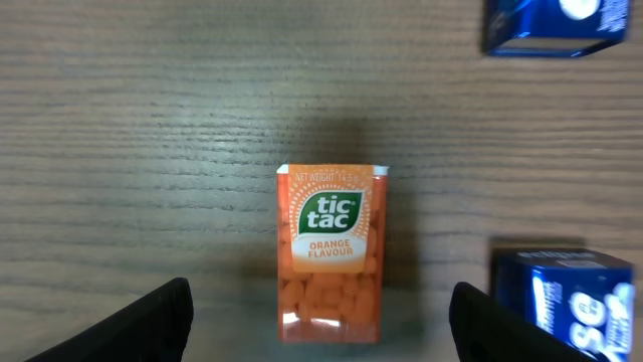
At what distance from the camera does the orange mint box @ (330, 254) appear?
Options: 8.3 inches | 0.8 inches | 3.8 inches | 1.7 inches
3.8 inches
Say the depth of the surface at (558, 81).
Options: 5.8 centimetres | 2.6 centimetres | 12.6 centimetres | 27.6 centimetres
12.6 centimetres
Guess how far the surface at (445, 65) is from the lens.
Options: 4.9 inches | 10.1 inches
4.9 inches
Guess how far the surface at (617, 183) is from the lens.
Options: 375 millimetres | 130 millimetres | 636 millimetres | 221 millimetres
130 millimetres
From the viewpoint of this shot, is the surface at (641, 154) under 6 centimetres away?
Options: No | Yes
No
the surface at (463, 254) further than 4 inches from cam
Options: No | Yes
Yes
